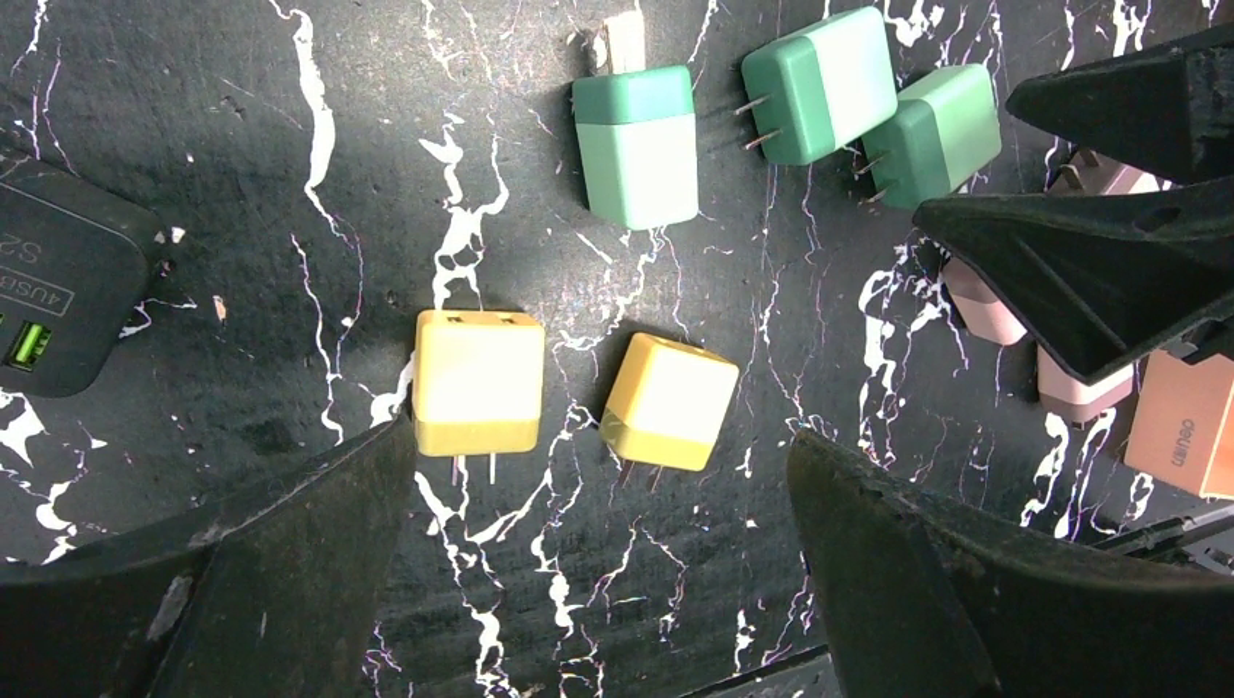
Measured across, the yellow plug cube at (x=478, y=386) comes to 4 cm.
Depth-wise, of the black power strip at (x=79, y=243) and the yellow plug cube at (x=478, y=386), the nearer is the black power strip.
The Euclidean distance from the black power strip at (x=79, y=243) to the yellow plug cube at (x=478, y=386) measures 11 cm.
